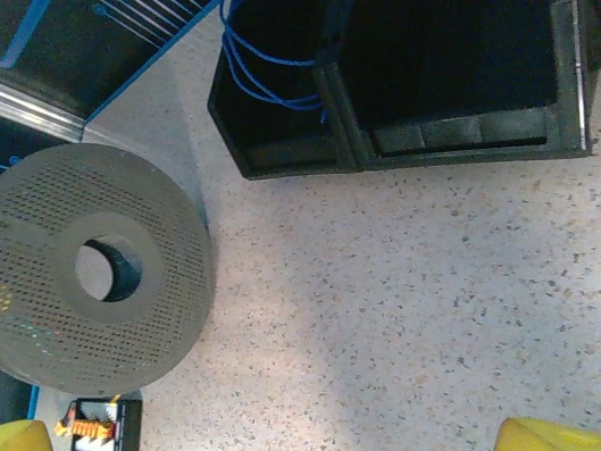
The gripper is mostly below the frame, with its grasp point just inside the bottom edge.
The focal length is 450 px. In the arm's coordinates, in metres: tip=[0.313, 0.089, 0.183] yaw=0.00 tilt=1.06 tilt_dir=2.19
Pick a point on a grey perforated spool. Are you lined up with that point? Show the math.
Grey perforated spool: at (71, 195)
Going straight down, the gripper lands at: (540, 433)
Gap right in the image ≈ -0.247 m
Gap up in the image ≈ 0.172 m
Image right, in the arm's axes = (cos(yaw), sin(yaw)) = (cos(0.00), sin(0.00)) = (1.000, 0.000)
Image up, in the arm's axes = (-sin(yaw), cos(yaw)) = (0.000, 1.000)
Move = gap right × image right + gap up × image up = -0.247 × (1.000, 0.000) + 0.172 × (0.000, 1.000) = (-0.247, 0.172) m
Goal = tip + move = (0.313, 0.089) + (-0.247, 0.172) = (0.066, 0.261) m
Distance to move = √((-0.247)² + 0.172²) = 0.301 m
Lined up (within 0.02 m)? 0.301 ≥ 0.02, so no
